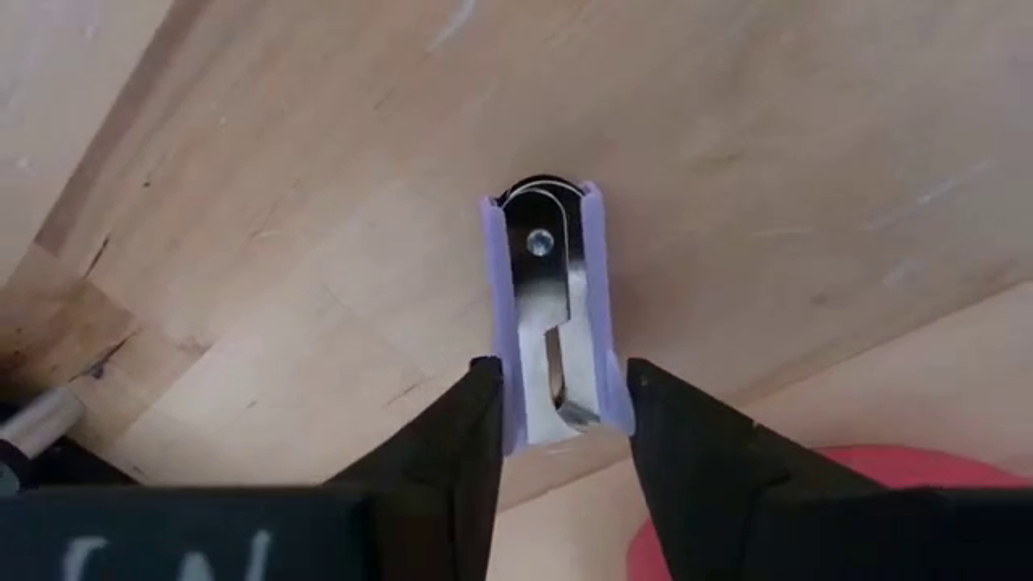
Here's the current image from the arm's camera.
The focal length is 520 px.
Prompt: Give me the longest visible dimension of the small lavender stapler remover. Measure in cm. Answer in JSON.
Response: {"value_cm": 5.5}

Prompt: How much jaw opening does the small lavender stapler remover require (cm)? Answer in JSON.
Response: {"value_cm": 2.4}

